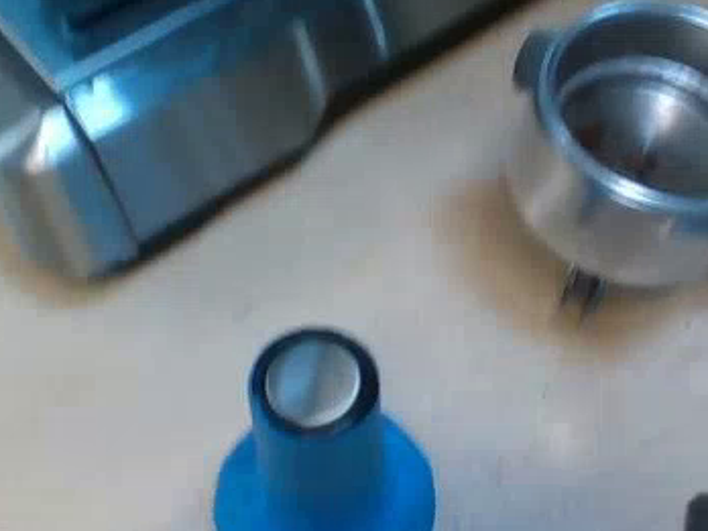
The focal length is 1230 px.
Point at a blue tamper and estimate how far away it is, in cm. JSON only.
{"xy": [326, 501], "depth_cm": 24.9}
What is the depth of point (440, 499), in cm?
29.1
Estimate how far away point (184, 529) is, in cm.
28.9
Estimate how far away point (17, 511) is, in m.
0.29
